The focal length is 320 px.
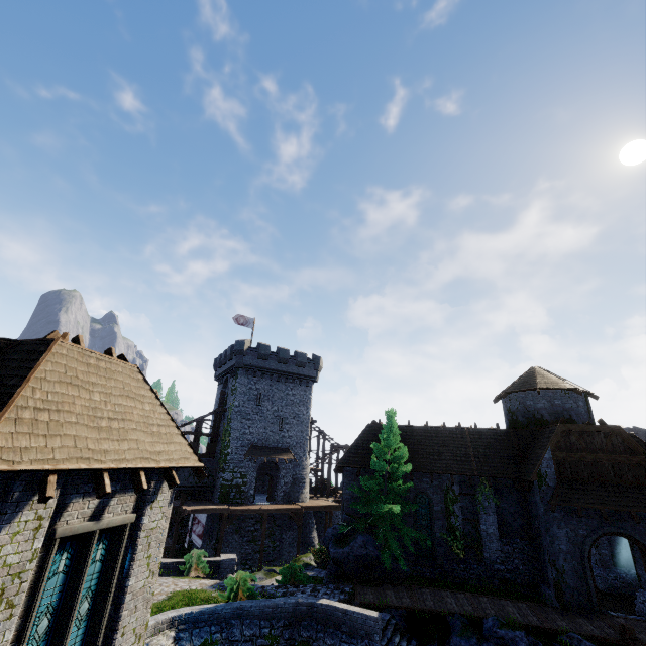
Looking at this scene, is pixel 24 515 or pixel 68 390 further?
pixel 68 390

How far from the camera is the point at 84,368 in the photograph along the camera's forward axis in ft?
30.6

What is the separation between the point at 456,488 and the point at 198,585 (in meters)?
16.4

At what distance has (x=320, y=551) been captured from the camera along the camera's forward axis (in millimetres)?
26734

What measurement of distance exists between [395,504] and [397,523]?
3.45 feet

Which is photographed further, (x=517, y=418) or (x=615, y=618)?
(x=517, y=418)

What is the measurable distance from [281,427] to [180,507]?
41.2 ft

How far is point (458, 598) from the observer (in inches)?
665

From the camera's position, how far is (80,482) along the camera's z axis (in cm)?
794

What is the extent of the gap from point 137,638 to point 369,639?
29.1 feet

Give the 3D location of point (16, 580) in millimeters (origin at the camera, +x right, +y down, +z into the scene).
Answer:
(-6083, 5121, 6414)

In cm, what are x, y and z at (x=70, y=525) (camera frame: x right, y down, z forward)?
(-594, 476, 759)

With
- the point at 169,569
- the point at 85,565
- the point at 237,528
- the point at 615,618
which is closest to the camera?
the point at 85,565

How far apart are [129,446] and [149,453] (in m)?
0.75

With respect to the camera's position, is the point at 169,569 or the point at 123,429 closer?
the point at 123,429

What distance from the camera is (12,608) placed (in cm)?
633

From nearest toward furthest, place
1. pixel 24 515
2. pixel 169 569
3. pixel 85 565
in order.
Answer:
pixel 24 515 < pixel 85 565 < pixel 169 569

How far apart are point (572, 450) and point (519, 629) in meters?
9.69

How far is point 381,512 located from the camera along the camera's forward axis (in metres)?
18.9

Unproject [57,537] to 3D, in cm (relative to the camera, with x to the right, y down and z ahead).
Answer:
(-596, 480, 723)

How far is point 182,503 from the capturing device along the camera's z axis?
1167 inches

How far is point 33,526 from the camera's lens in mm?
6742

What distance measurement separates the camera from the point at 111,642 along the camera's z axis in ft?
27.6
